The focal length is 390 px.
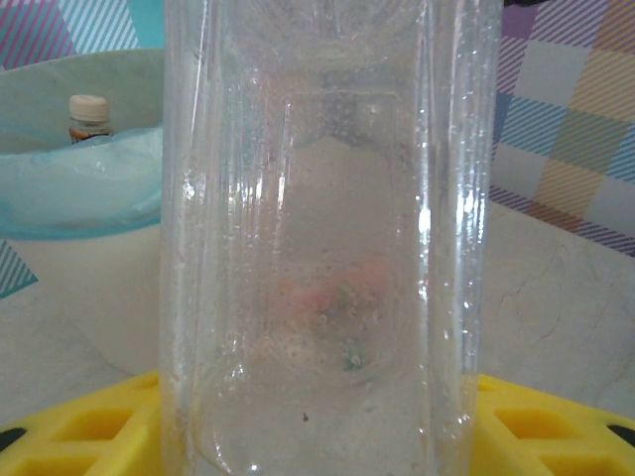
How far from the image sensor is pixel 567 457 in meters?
0.057

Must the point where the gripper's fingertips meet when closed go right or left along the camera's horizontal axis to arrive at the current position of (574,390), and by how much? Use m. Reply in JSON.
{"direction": "right", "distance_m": 0.288}

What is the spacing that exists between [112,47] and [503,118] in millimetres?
645

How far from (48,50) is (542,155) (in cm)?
76.9

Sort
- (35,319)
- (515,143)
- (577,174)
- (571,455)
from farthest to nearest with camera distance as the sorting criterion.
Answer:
(515,143) > (577,174) > (35,319) > (571,455)

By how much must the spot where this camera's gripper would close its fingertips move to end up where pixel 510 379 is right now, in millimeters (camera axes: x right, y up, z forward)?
(223, -123, 343)

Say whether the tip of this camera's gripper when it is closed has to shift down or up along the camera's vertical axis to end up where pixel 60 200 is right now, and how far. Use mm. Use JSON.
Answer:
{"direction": "up", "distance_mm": 61}

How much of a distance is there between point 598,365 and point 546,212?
34.8 centimetres

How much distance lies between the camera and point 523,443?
0.058m

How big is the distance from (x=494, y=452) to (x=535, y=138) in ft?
2.411

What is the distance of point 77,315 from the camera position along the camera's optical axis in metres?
0.382

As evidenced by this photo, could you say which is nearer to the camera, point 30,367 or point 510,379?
point 510,379

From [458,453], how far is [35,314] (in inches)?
24.43

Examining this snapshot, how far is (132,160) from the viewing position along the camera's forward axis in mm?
264

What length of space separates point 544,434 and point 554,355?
46.8 cm

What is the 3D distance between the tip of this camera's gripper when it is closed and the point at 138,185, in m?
0.230

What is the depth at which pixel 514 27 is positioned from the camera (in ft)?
2.009

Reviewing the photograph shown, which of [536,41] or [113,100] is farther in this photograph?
[536,41]

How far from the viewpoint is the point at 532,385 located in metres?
0.430

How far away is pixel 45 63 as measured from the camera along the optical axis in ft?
1.349

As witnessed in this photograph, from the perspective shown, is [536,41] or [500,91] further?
[500,91]

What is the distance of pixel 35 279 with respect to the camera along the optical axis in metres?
0.604

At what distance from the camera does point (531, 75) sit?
0.628 meters

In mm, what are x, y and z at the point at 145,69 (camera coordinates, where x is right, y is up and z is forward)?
(-195, 198, 452)

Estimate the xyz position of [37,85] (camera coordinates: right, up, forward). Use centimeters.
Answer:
(-28.8, 16.1, 40.4)

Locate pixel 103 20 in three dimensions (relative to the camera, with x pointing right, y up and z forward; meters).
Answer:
(-0.285, 0.300, 0.528)

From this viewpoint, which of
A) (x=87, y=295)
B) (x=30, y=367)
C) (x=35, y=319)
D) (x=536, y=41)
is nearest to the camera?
(x=87, y=295)
